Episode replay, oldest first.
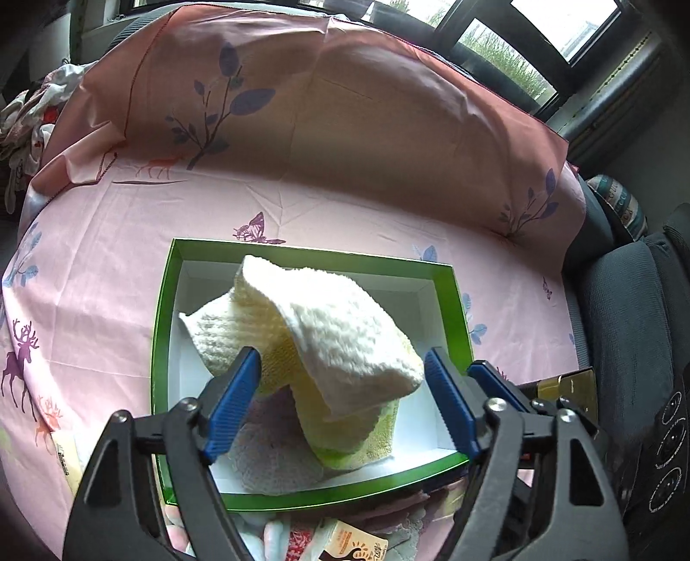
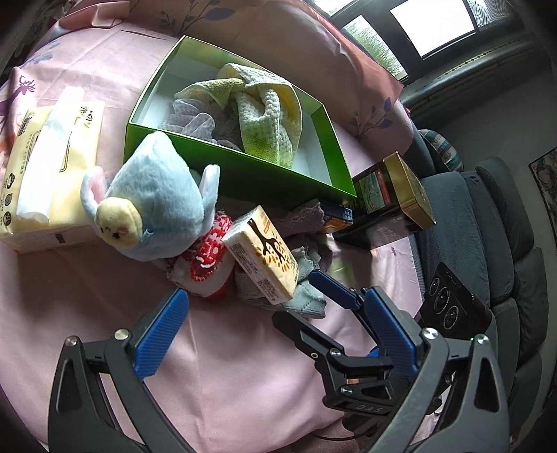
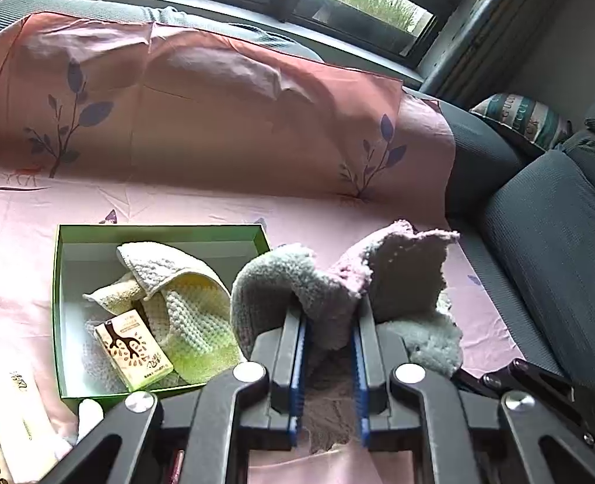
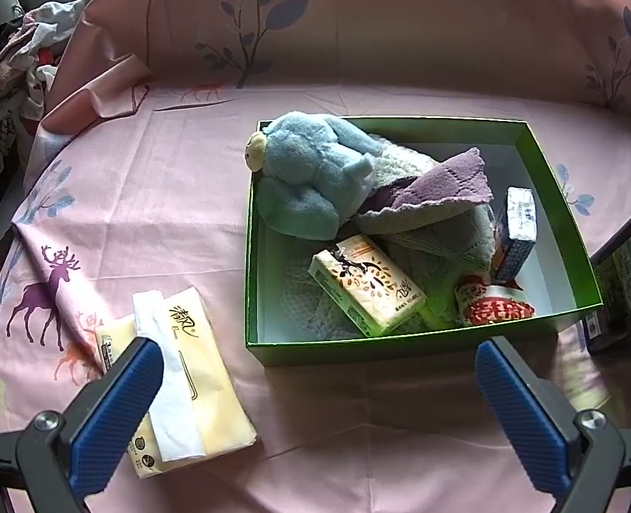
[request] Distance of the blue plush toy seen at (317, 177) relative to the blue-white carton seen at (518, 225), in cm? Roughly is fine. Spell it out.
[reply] Sixteen centimetres.
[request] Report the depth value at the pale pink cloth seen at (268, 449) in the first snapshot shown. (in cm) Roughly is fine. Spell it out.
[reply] Sixteen centimetres.
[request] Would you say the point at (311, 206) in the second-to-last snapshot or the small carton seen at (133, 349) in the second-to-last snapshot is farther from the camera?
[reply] The point at (311, 206) in the second-to-last snapshot.
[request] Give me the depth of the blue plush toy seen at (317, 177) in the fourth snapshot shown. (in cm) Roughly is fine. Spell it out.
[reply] Twenty-seven centimetres.
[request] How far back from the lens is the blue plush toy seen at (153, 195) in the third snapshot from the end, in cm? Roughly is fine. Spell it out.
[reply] Nine centimetres.
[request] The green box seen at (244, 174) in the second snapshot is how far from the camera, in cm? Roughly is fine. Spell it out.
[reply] Nineteen centimetres.
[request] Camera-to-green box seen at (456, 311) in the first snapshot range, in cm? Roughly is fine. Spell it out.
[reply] Twenty-five centimetres.
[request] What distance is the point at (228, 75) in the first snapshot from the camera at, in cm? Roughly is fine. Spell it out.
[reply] Twenty-four centimetres.
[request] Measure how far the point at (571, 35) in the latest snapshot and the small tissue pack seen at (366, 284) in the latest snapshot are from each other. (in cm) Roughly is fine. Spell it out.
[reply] Fifty-one centimetres.
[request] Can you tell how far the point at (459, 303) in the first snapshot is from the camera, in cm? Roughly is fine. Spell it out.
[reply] Twenty-five centimetres.
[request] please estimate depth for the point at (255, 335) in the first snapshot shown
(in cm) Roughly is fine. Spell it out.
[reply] Thirteen centimetres.
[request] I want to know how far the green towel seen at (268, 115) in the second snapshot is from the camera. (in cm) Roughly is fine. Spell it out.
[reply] Twenty centimetres.
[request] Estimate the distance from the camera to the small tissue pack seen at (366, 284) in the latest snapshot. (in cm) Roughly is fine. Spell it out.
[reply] Twenty-five centimetres.
